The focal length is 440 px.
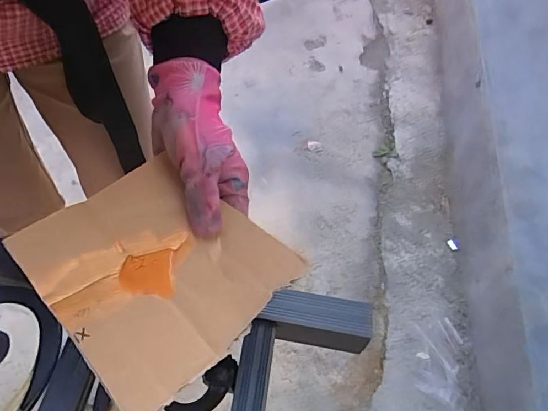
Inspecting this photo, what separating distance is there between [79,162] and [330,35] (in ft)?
4.148

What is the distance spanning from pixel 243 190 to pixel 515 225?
32.75 inches

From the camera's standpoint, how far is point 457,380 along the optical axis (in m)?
0.919

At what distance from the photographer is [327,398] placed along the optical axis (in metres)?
0.925

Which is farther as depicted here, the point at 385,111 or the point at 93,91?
the point at 385,111

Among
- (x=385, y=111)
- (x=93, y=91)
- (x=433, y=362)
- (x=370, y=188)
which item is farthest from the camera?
(x=385, y=111)

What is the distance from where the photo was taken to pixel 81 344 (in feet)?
0.835

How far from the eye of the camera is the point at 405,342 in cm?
98.3

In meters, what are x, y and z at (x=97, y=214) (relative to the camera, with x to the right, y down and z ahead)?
(-0.129, 0.007, 0.313)

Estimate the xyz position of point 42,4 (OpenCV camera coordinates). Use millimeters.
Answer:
(-194, -169, 361)

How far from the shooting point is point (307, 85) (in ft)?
4.865

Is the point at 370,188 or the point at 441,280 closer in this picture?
the point at 441,280

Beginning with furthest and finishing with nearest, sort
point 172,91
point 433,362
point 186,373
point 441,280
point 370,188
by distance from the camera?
point 370,188 > point 441,280 > point 433,362 > point 172,91 > point 186,373

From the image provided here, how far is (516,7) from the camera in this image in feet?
4.322

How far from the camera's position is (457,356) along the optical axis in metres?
0.980

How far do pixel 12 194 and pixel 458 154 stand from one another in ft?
3.527

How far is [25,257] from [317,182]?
3.346ft

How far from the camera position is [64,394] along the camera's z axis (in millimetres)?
304

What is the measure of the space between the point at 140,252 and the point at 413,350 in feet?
2.707

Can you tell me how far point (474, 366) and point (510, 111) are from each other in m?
0.614

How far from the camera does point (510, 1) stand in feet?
4.374

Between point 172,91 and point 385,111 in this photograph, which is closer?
point 172,91

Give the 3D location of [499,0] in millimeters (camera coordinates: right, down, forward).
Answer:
(661, -601, 1348)
